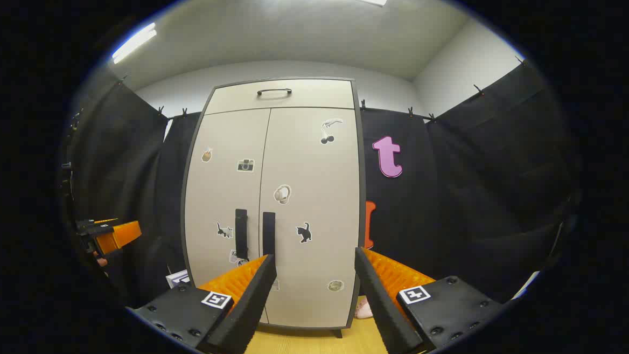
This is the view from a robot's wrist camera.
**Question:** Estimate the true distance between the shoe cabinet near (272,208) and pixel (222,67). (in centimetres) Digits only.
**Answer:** 222.7

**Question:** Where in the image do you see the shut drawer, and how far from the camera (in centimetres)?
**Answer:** (280,96), 48.6 cm

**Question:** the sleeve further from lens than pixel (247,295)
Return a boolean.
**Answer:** Can't see any sleeve.

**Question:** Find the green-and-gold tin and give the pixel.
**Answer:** Green-and-gold tin not visible.

